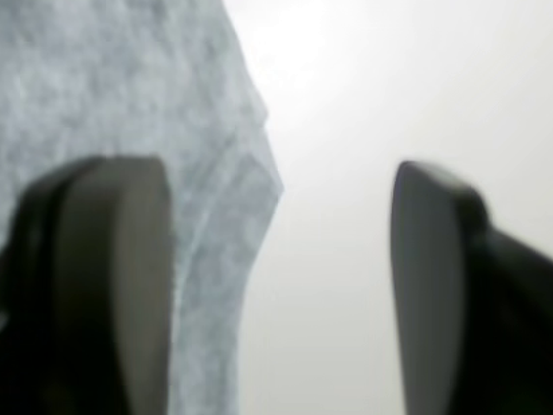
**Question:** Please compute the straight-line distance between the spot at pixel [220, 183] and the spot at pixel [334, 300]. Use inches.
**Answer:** around 2.4 inches

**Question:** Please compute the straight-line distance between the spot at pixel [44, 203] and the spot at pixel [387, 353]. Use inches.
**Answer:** around 8.0 inches

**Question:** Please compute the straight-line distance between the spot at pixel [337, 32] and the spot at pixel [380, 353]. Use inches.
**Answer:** around 4.7 inches

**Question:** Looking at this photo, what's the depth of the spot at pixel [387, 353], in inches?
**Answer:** around 10.6 inches

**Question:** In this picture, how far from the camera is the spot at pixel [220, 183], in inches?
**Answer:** around 9.4 inches

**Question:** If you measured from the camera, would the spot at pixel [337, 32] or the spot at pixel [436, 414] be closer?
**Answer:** the spot at pixel [436, 414]

